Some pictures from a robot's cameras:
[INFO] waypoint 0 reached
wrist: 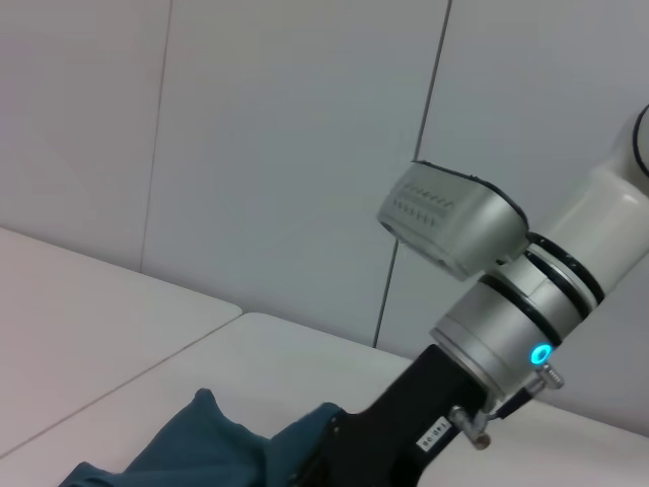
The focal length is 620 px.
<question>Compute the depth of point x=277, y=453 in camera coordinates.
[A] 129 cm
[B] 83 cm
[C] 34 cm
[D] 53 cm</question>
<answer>D</answer>
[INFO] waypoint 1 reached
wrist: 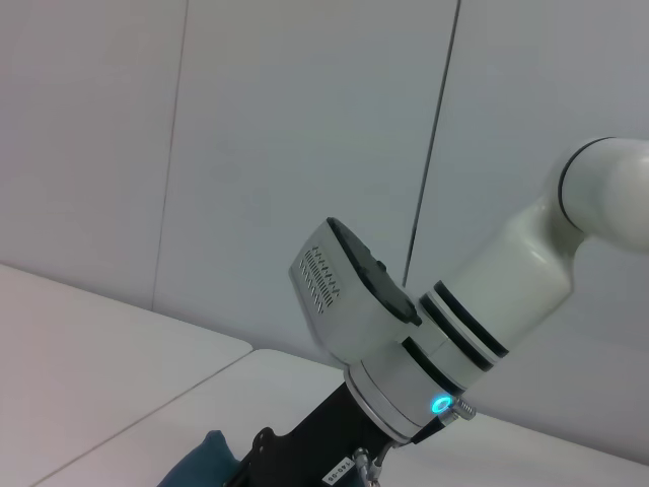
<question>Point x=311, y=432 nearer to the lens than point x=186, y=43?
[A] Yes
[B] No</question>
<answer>A</answer>
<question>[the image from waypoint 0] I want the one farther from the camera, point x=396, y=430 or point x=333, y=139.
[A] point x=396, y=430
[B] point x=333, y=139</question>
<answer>B</answer>
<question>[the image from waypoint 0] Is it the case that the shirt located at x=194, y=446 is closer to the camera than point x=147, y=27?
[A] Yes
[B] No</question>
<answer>A</answer>
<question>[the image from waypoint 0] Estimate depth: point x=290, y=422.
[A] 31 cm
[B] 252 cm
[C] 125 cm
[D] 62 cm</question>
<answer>D</answer>
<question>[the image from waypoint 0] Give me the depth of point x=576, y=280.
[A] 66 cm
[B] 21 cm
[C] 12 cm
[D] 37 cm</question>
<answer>D</answer>
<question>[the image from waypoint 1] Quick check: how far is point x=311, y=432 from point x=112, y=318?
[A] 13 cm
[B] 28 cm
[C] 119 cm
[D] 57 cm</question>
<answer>D</answer>
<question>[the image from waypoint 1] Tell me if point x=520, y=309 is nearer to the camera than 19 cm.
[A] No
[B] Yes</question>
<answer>A</answer>
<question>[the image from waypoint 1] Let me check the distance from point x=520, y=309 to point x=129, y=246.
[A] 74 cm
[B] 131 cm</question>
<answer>A</answer>
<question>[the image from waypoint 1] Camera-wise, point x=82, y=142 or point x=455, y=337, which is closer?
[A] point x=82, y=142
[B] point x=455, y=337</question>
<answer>B</answer>
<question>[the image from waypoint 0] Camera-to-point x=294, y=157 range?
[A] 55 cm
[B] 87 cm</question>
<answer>B</answer>
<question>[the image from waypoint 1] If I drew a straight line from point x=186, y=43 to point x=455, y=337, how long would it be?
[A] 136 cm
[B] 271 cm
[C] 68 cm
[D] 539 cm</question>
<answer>C</answer>
